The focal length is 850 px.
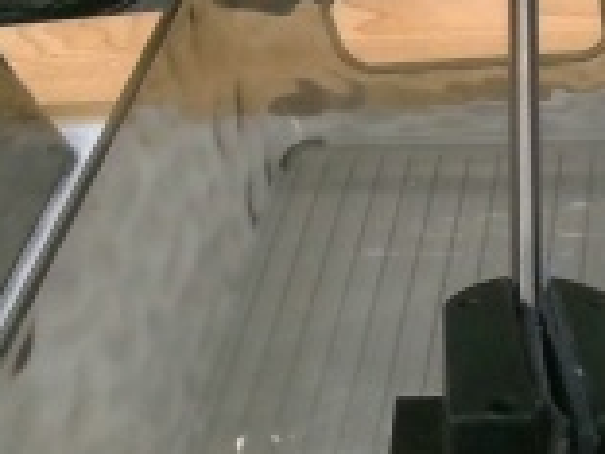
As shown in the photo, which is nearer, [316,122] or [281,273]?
[281,273]

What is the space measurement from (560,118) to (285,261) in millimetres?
101

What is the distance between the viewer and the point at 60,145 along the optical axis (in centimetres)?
33.9

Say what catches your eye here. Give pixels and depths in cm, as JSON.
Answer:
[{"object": "thin metal utensil", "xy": [521, 79], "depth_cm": 10.4}]

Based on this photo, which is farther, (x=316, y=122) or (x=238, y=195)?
(x=316, y=122)

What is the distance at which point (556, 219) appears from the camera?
0.822 ft

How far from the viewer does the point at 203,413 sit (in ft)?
0.81

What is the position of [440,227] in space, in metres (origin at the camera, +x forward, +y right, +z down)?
(0.264, 0.044, 0.000)

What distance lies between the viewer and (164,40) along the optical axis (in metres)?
0.24

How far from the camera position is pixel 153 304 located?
237mm

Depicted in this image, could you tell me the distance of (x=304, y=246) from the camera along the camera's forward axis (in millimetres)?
277

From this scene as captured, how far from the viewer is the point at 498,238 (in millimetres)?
253

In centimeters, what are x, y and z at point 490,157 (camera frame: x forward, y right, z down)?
(27.5, 6.2, -2.3)

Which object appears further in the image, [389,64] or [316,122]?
[316,122]

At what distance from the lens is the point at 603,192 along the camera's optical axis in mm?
251

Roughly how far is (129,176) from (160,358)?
50 millimetres

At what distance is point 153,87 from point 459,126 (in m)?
0.10

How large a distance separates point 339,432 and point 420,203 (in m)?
0.08
